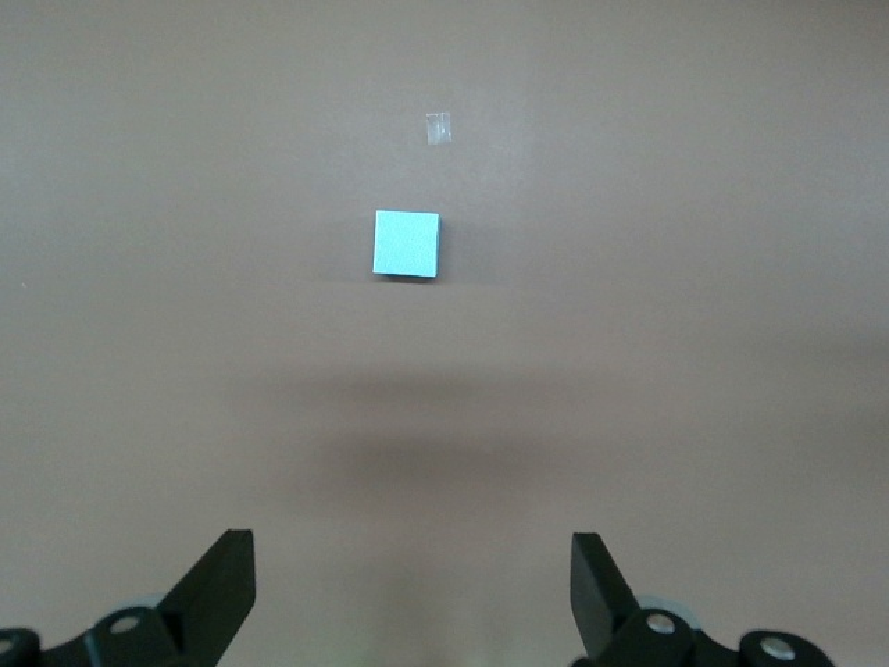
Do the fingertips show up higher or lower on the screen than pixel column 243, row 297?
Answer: lower
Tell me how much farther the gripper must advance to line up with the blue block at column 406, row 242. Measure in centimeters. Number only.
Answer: 37.2
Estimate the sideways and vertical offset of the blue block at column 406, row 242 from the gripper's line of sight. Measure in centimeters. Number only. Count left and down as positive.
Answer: 3.2, -12.4
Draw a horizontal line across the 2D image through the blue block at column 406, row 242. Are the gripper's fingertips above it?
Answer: no
